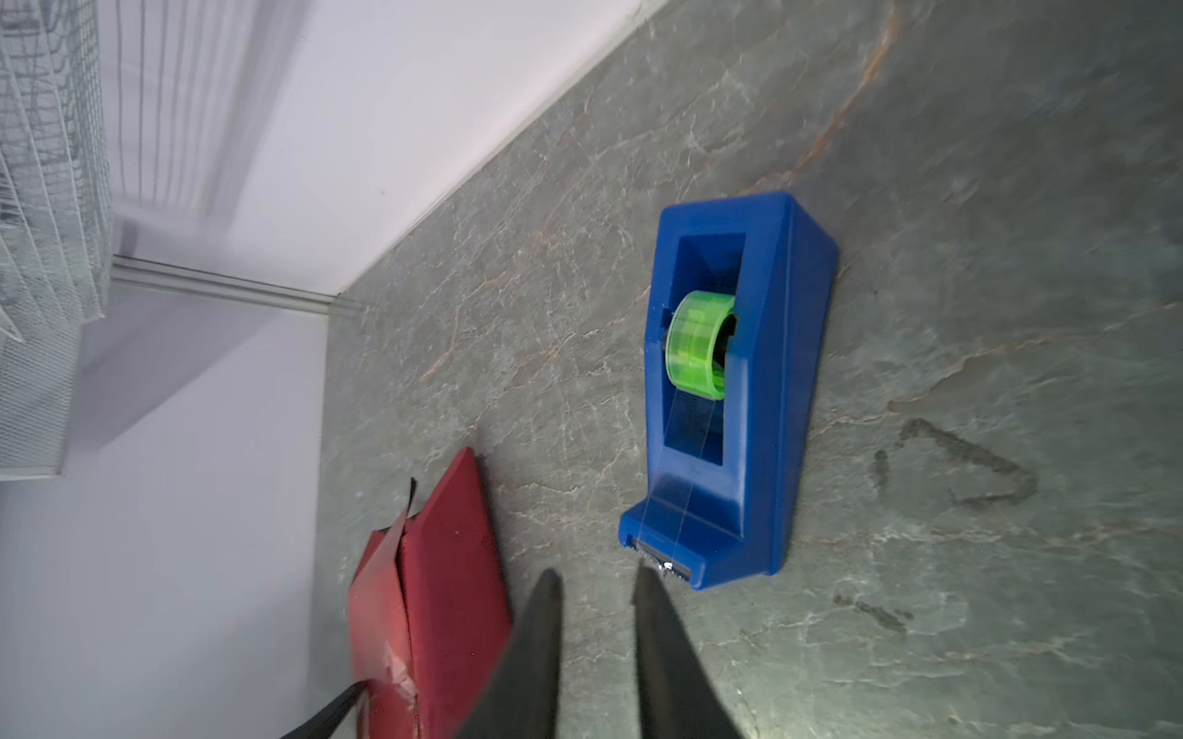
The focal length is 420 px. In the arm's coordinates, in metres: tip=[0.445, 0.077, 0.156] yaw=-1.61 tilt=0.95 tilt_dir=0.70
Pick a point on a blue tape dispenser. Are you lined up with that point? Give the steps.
Blue tape dispenser: pixel (768, 383)
Spot straight below the gripper: (783, 516)
Gap right in the picture ≈ 0.009 m (as if seen from straight overhead; perspective puts the point's pixel left of the landing spot)
Gap up in the picture ≈ 0.050 m
Picture right, in the arm's axes = (cos(yaw), sin(yaw)) = (cos(-1.61), sin(-1.61)) = (-0.039, -0.999)
Picture up, in the arm's axes = (-sin(yaw), cos(yaw)) = (0.999, -0.039)
Move = gap right * picture right + gap up * picture up = 0.009 * (-0.039, -0.999) + 0.050 * (0.999, -0.039) = (0.050, -0.011) m
New position = tip + move = (0.445, 0.077) + (0.050, -0.011) = (0.495, 0.066) m
Distance to move = sqrt(0.050^2 + (-0.011)^2) = 0.051 m
Lined up (within 0.02 m)? 0.051 >= 0.02, so no
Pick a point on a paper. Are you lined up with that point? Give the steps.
Paper: pixel (448, 576)
Spot straight below the gripper: (783, 516)
Gap right in the picture ≈ -0.238 m
Gap up in the picture ≈ -0.064 m
Picture right, in the arm's axes = (cos(yaw), sin(yaw)) = (cos(-1.61), sin(-1.61)) = (-0.039, -0.999)
Picture up, in the arm's axes = (-sin(yaw), cos(yaw)) = (0.999, -0.039)
Move = gap right * picture right + gap up * picture up = -0.238 * (-0.039, -0.999) + (-0.064) * (0.999, -0.039) = (-0.055, 0.240) m
New position = tip + move = (0.445, 0.077) + (-0.055, 0.240) = (0.390, 0.317) m
Distance to move = sqrt((-0.055)^2 + 0.240^2) = 0.246 m
Lined up (within 0.02 m)? 0.246 >= 0.02, so no
